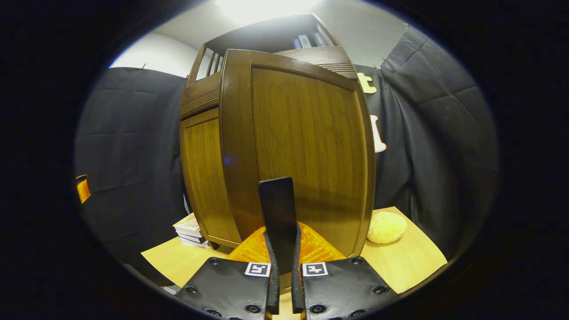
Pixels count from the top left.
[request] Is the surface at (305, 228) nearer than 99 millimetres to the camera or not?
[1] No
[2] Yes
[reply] [1] No
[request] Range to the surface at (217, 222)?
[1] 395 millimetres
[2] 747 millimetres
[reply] [1] 395 millimetres
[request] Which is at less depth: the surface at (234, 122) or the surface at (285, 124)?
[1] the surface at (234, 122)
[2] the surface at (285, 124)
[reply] [1] the surface at (234, 122)
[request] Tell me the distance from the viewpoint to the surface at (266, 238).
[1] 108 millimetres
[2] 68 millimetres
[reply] [1] 108 millimetres
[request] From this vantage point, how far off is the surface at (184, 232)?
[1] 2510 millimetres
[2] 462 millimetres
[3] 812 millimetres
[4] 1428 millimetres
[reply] [2] 462 millimetres
